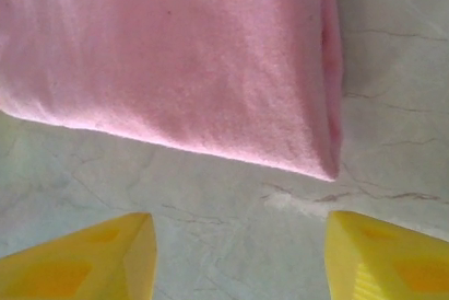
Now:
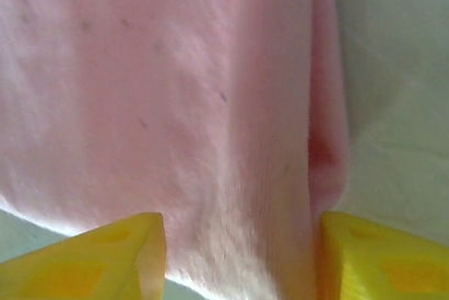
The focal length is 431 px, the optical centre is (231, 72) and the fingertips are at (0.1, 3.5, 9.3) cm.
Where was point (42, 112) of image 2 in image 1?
[80, 16]
